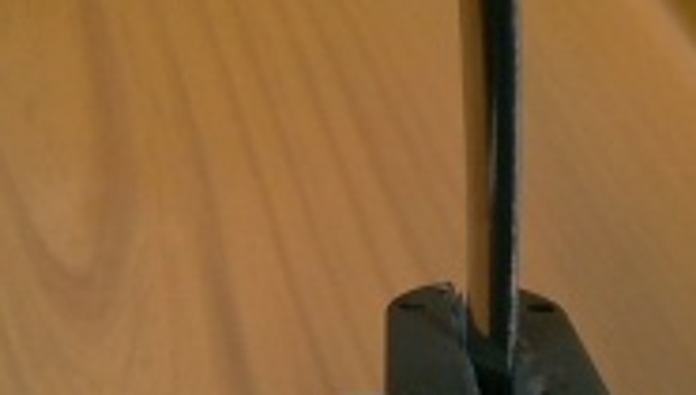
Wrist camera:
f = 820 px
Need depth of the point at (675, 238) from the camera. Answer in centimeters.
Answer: 16.1
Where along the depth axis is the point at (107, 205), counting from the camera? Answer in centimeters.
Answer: 16.7
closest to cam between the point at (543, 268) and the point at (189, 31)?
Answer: point at (543, 268)
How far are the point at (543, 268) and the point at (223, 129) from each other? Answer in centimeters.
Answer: 7.2
